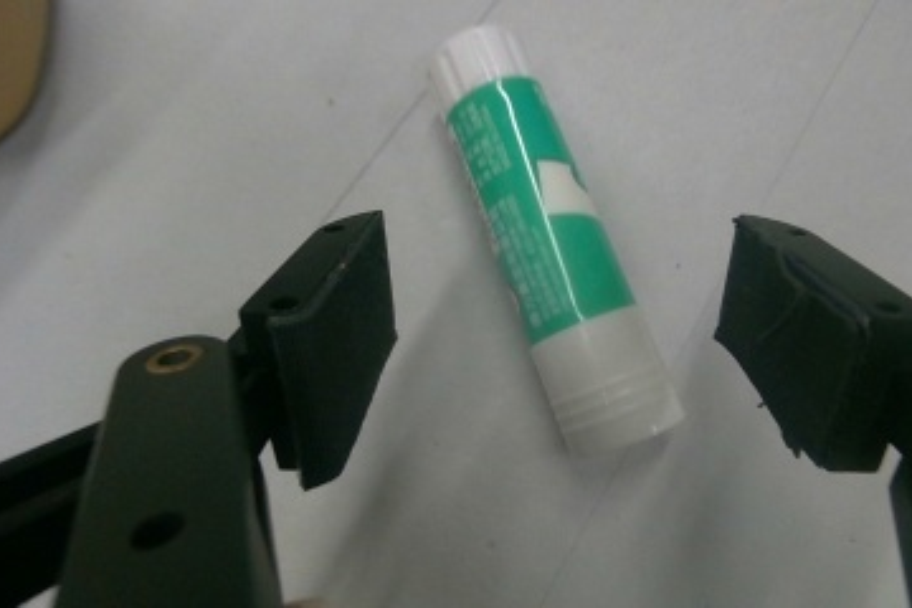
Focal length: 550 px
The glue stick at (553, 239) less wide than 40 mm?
Yep
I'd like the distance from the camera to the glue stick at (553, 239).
Approx. 111 mm
